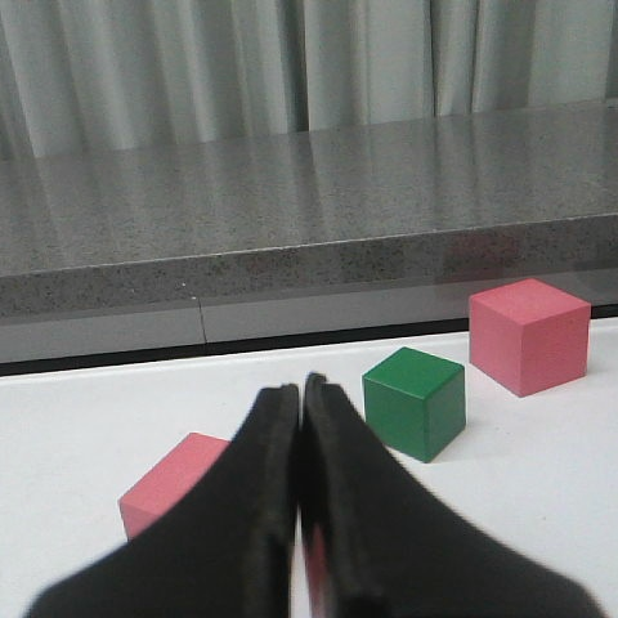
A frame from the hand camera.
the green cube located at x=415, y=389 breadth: 7 cm
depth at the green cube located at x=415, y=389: 40 cm
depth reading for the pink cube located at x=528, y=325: 44 cm
